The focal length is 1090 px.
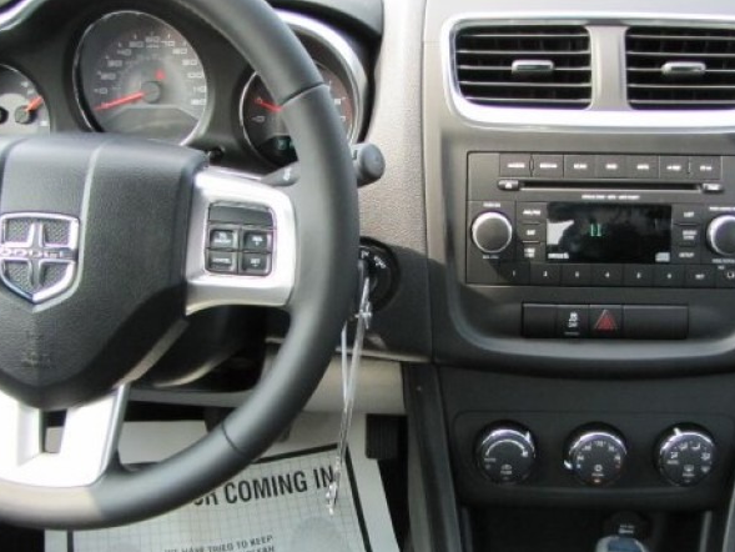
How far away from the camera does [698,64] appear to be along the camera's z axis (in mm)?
1194

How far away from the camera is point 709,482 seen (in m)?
1.32

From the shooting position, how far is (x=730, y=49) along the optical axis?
1.22 m

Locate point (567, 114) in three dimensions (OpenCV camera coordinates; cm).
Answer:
(21, -17, 119)

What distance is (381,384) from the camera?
1.51 m

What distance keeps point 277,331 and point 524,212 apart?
12.1 inches

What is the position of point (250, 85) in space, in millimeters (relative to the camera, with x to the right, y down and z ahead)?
(-131, -211, 1223)

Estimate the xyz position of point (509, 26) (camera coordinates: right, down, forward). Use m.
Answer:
(0.15, -0.27, 1.20)

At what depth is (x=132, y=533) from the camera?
1713 mm

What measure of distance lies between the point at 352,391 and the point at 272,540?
1.98 ft

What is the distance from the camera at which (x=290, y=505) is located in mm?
1737

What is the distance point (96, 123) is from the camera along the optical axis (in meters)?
1.28

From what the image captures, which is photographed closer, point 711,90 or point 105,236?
point 105,236

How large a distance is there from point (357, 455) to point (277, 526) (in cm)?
17

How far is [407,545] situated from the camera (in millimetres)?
1707

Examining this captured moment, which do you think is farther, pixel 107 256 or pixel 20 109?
pixel 20 109

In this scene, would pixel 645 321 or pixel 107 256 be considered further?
pixel 645 321

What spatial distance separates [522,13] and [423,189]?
0.70 ft

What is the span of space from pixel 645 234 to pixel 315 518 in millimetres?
779

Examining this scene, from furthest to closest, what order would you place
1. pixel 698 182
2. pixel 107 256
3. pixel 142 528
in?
pixel 142 528
pixel 698 182
pixel 107 256

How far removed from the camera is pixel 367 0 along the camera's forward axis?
1252mm

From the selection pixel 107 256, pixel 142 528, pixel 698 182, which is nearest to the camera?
pixel 107 256

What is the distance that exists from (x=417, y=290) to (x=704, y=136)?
0.34 m
